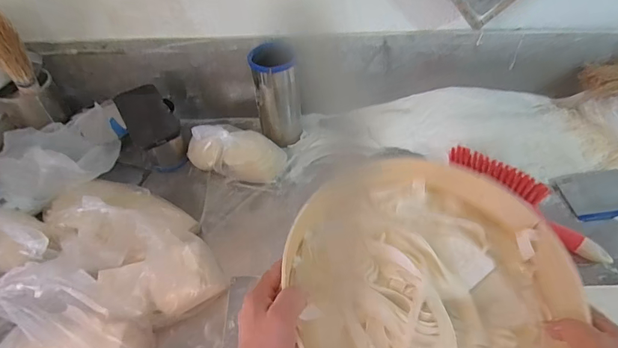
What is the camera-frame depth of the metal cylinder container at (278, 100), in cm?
75.9
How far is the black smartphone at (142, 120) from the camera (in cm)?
70.6
